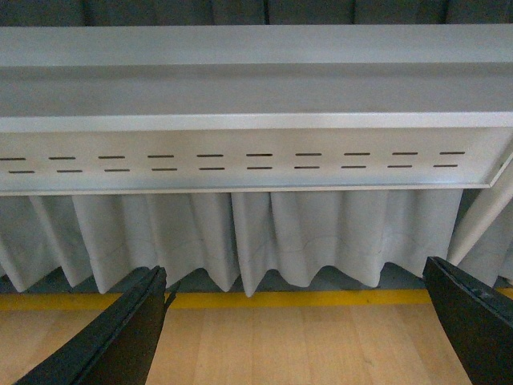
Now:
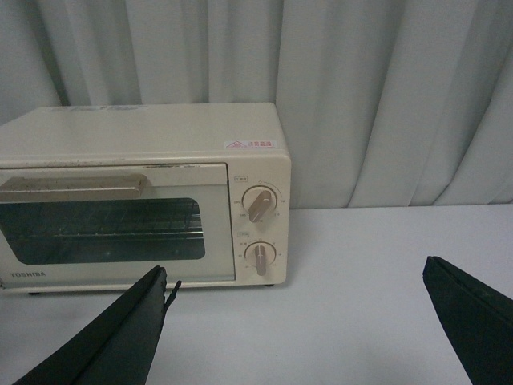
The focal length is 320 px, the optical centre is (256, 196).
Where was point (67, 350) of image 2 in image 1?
on the gripper
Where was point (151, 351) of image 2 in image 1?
on the gripper
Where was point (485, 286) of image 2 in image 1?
on the gripper
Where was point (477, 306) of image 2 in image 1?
on the gripper
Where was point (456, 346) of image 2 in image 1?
on the gripper
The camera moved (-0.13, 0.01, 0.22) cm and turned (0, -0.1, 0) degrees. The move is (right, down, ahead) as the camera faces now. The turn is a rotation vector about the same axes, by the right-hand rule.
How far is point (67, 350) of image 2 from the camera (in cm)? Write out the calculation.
Match in image 1: it moves with the camera, so can't triangulate
Depth by eye ≈ 6.6 cm
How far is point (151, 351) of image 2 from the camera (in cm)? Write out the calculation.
Match in image 1: it moves with the camera, so can't triangulate
Depth by eye ≈ 8.8 cm
